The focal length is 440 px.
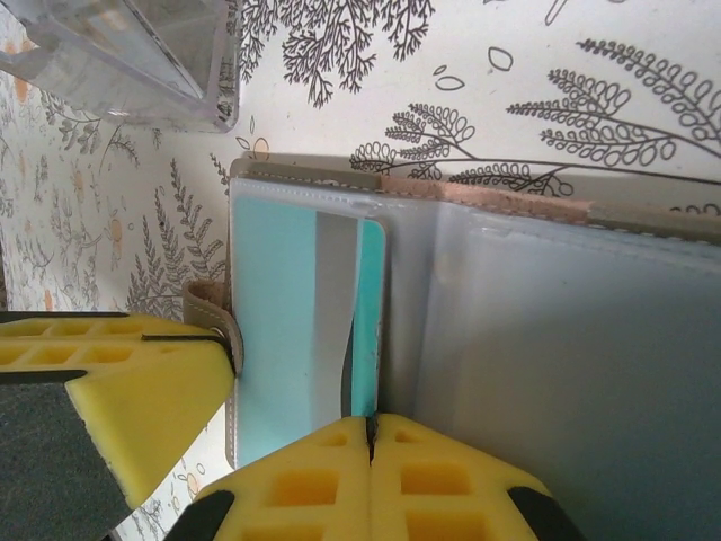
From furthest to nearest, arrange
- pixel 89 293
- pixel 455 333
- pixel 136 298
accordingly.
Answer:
pixel 89 293
pixel 136 298
pixel 455 333

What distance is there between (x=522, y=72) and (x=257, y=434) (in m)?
0.11

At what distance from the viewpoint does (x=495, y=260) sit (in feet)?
0.24

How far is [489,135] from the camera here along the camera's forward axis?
0.08m

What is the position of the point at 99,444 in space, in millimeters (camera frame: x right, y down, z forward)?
(-58, 39, 96)

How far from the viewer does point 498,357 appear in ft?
0.24

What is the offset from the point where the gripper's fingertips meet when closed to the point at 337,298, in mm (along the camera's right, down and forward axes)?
(-7, -30, 2)

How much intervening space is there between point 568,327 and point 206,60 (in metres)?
0.12

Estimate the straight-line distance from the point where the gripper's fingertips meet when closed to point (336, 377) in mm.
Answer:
15

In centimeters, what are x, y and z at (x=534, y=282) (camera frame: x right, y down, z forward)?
(2.7, 0.2, 6.9)

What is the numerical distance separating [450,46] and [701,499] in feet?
0.27

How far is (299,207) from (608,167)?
0.06 m

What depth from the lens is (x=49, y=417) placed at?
0.09m

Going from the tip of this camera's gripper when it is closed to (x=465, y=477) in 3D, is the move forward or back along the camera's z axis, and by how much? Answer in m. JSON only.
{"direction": "back", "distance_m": 0.027}

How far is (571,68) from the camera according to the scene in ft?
0.22

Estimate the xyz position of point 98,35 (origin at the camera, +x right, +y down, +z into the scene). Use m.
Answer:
(-0.077, -0.068, 0.127)

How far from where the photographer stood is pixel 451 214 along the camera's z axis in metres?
0.08

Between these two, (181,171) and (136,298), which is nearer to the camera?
(181,171)

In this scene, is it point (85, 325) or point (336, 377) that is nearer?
point (336, 377)

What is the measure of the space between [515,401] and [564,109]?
48 mm

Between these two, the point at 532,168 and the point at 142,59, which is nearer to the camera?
the point at 532,168

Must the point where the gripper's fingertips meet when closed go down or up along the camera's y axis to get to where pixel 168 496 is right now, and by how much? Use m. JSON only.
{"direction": "down", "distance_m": 0.071}

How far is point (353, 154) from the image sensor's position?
101 mm

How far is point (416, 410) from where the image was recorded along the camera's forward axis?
0.09 m

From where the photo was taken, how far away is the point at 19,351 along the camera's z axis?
0.11m

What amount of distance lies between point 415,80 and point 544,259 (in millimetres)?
45

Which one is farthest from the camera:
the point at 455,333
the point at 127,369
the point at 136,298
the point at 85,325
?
the point at 136,298
